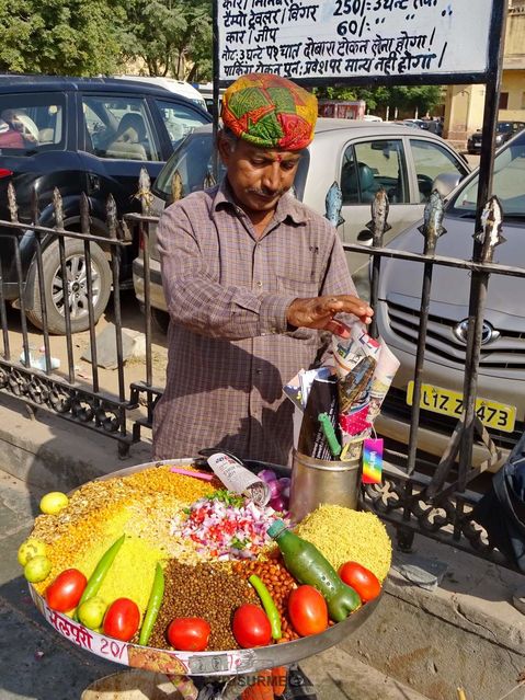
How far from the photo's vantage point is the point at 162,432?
93.7 inches

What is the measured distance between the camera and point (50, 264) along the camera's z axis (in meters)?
6.13

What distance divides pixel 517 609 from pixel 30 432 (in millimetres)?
2741

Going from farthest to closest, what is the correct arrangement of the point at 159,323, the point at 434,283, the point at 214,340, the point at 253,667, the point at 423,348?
the point at 159,323 > the point at 434,283 > the point at 423,348 > the point at 214,340 > the point at 253,667

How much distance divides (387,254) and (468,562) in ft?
3.95

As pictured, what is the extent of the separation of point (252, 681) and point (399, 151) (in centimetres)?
531

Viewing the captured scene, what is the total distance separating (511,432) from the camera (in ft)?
10.7

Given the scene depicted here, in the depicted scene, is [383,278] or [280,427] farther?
[383,278]

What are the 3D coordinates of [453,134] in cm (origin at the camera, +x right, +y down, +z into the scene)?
(1112, -1259, 4247)

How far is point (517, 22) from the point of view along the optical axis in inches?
1609

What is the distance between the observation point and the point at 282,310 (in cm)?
176

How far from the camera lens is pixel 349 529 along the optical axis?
5.82ft

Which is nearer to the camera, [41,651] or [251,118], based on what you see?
[251,118]

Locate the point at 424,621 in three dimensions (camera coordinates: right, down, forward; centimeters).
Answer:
(58, 97, 261)

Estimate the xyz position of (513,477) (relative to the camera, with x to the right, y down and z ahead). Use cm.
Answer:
(74, 37, 213)

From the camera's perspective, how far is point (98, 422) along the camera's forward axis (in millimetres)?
3775

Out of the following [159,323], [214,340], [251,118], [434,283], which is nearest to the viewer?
[251,118]

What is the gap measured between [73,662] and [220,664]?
1585 mm

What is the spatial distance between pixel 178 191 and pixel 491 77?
1.36 meters

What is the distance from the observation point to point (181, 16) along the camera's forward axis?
31.6 meters

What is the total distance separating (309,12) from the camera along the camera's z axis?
2.70m

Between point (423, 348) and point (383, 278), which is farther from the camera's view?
point (383, 278)

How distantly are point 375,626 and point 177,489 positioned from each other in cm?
115
